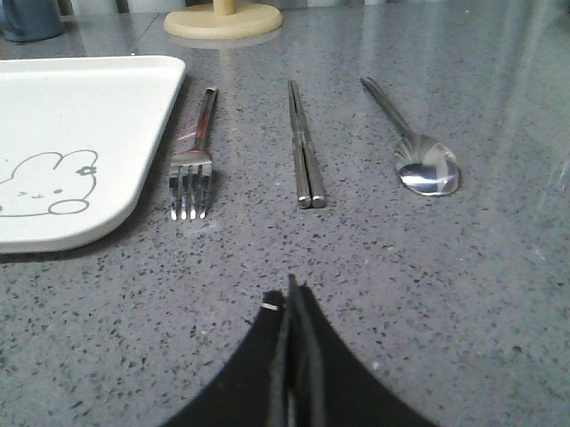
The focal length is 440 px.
Along where the gripper points, the separation between its tips and the tray at [84, 119] is 0.232 meters.
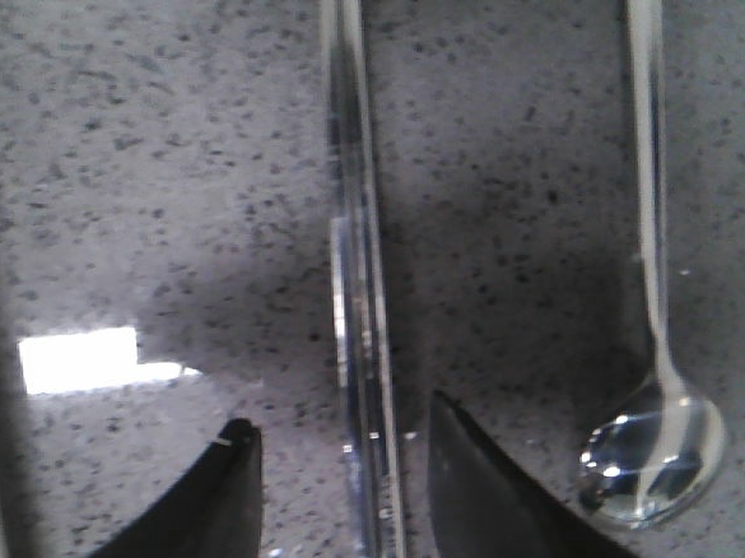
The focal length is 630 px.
Along where the gripper points, the separation between its tips and the spoon at [648, 461] is 0.041 meters.
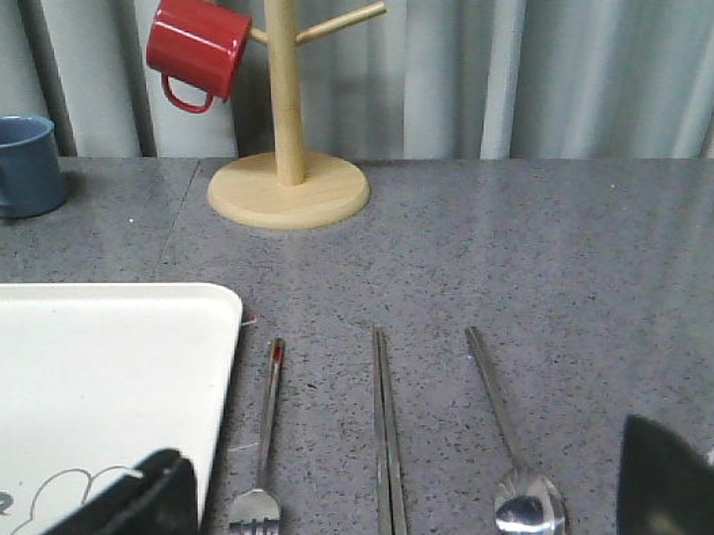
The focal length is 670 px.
Along where the gripper points, the separation between its tips and the spoon at [531, 520] is 0.180 meters.
